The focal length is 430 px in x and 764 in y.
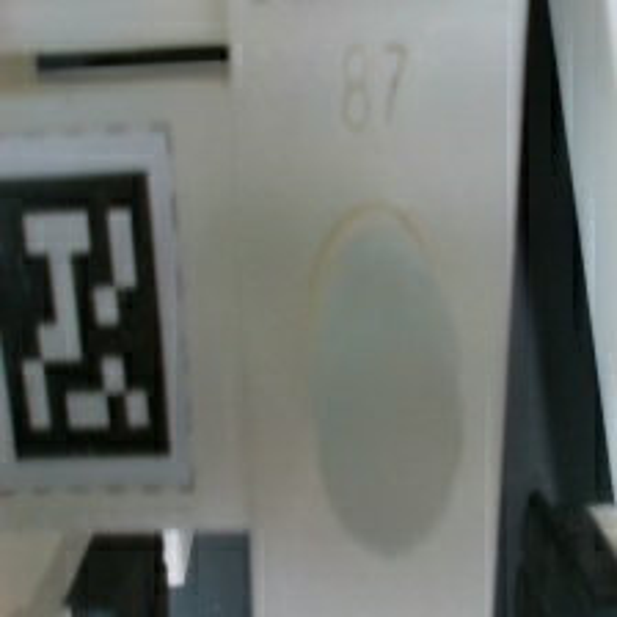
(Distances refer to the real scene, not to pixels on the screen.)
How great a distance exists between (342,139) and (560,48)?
111 mm

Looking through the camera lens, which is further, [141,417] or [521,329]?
[521,329]

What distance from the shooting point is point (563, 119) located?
13.7 centimetres

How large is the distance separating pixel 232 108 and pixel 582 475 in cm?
16.3

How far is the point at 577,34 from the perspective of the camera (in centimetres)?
12.0

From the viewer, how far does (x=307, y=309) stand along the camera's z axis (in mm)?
52

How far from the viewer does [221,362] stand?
2.11 inches

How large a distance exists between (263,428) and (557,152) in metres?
0.13

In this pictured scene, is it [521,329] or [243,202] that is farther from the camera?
[521,329]

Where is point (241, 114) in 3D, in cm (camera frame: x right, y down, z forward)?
(-0.8, -1.2, 4.9)

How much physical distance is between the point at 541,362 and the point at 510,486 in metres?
0.03

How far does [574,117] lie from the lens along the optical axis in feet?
0.42

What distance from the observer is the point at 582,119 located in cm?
12.6

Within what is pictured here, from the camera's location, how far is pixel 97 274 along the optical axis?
2.06 inches

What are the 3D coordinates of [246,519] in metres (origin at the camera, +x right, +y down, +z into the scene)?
(-0.009, 0.016, 0.057)

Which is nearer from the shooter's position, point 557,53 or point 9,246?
point 9,246

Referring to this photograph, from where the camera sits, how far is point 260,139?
0.05m
